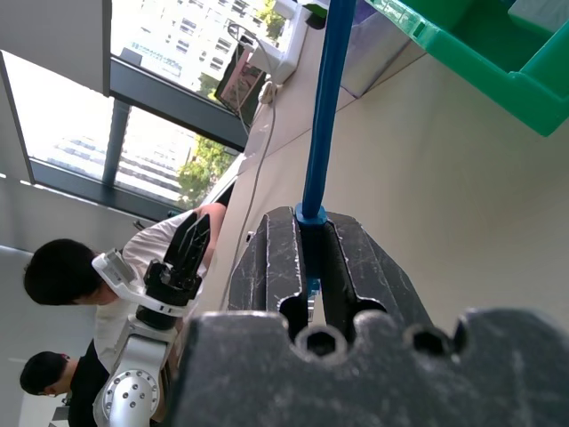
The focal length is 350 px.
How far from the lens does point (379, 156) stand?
306 mm

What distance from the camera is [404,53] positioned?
0.324 metres

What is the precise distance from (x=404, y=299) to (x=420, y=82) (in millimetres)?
273

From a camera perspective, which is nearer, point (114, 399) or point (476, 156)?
point (476, 156)

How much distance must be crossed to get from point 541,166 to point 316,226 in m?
0.155

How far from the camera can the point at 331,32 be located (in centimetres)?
6.6

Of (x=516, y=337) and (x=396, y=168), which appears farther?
(x=396, y=168)

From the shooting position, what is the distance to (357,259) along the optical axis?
0.233 ft

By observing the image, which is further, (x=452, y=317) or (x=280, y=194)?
(x=280, y=194)

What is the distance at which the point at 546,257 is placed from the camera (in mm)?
160

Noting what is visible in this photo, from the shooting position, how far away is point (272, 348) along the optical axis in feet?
0.149

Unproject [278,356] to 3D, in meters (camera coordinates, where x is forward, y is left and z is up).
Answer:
(0.044, 0.000, -0.018)

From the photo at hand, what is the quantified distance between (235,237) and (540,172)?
0.427 m

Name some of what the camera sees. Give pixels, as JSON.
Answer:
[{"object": "blue cable", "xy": [324, 108]}]

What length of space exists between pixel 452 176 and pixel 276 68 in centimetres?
50.4

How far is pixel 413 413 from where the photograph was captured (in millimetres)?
38

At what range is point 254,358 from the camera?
0.044 m

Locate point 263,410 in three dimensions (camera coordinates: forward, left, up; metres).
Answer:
(0.038, 0.002, -0.022)
